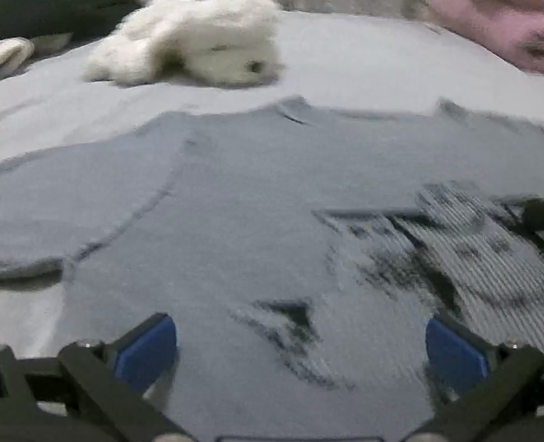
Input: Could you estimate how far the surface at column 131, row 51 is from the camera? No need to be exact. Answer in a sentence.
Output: Relative to the camera, the surface at column 131, row 51 sits at a depth of 473mm.
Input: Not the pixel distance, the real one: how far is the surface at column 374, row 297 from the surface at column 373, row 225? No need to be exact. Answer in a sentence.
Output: Taking depth into account, the surface at column 374, row 297 and the surface at column 373, row 225 are 59mm apart.
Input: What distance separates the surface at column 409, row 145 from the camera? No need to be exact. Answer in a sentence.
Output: The scene depth at the surface at column 409, row 145 is 331mm.
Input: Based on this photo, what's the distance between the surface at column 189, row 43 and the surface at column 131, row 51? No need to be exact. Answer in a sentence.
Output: The surface at column 189, row 43 and the surface at column 131, row 51 sit about 74mm from each other.
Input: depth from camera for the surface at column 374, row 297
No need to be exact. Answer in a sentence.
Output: The estimated depth of the surface at column 374, row 297 from the camera is 182mm.
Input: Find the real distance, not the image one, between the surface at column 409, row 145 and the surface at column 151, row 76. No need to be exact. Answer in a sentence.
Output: Going straight from the surface at column 409, row 145 to the surface at column 151, row 76 covers 312mm.
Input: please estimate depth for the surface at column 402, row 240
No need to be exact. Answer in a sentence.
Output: Seen from the camera, the surface at column 402, row 240 lies at a depth of 219mm.
